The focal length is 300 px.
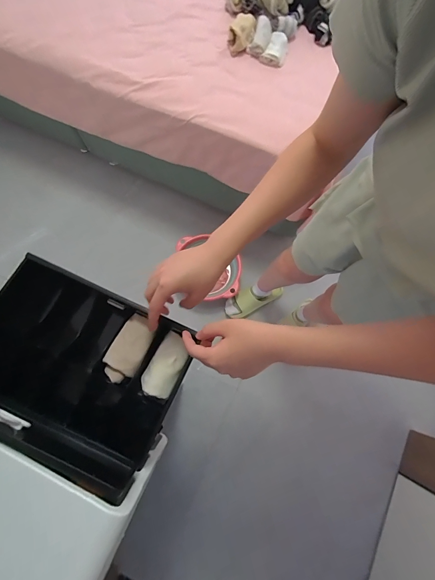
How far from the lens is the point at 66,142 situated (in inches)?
54.06

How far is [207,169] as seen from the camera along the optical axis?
1.011 metres

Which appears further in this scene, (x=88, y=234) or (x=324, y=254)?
(x=88, y=234)

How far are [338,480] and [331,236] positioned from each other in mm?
1013

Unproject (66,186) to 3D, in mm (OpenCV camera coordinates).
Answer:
(-768, -535, 1520)

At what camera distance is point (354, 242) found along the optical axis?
1.723ft

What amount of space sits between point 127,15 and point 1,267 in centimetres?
116.4

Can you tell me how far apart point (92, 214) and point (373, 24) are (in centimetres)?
159.5

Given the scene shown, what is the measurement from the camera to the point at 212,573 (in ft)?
3.537

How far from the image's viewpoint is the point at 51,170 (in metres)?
1.471

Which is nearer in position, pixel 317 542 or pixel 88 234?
pixel 317 542

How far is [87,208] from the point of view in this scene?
5.175 ft

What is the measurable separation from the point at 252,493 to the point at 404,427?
0.615 meters

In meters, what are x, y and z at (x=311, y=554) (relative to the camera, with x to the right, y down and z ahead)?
(0.330, 0.914, 1.117)

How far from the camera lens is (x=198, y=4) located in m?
0.903

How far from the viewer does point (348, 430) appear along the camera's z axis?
117.0cm

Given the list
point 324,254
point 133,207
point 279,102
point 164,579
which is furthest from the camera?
point 133,207

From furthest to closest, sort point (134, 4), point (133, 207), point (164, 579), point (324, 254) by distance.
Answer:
point (133, 207)
point (164, 579)
point (134, 4)
point (324, 254)

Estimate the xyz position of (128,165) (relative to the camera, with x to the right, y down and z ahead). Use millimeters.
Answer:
(-398, -563, 1329)

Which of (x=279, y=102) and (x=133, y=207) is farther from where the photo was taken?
(x=133, y=207)

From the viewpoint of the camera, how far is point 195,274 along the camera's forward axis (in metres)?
0.396

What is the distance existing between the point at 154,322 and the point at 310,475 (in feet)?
3.447

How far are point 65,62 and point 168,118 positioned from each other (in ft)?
1.195
